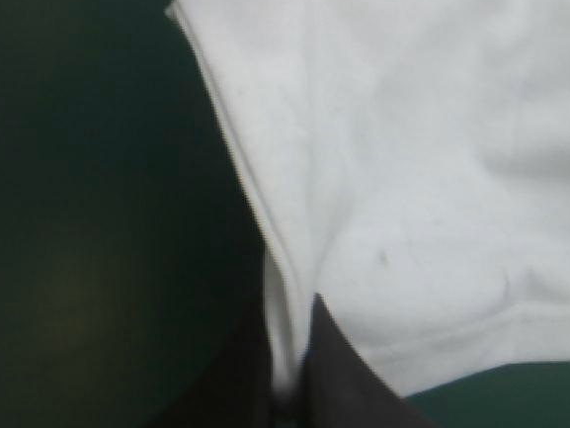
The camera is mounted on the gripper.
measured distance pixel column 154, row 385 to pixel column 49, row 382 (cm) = 3.9
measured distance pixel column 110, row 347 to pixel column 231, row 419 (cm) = 13.1
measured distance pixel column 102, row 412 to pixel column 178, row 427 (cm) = 13.9
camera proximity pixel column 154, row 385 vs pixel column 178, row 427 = pixel column 178, row 427
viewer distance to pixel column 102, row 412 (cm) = 18.6
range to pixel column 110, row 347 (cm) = 18.4
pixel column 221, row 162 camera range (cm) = 18.3
